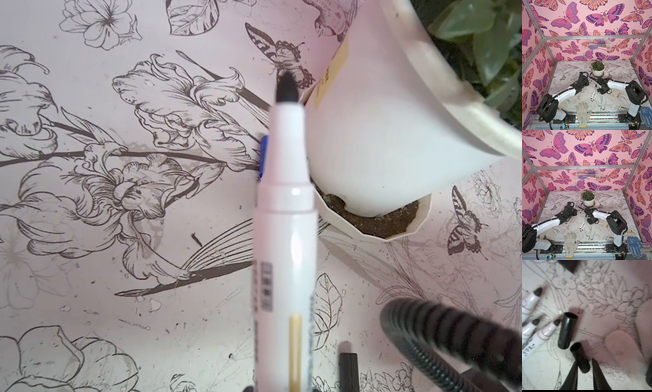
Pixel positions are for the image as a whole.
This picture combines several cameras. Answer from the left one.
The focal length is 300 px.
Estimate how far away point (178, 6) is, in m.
0.27
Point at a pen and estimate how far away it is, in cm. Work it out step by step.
Location: (286, 251)
Opposite edges: (252, 289), (314, 290)
Size in pixels = sqrt((314 - 252)^2 + (290 - 289)^2) = 62 px
Actual size: about 1.2 cm
Distance = focal length * actual size / size in pixels = 300 * 1.2 / 62 = 5.8 cm
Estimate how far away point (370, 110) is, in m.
0.19
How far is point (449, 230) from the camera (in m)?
0.34
